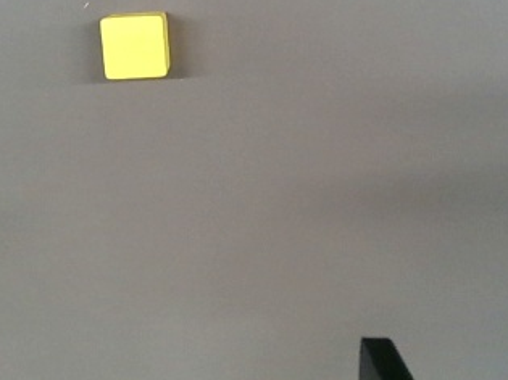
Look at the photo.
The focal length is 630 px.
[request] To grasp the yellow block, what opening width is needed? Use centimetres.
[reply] 5.4
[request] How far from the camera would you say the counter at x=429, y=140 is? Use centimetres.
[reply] 57.3
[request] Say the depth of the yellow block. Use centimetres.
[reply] 49.9
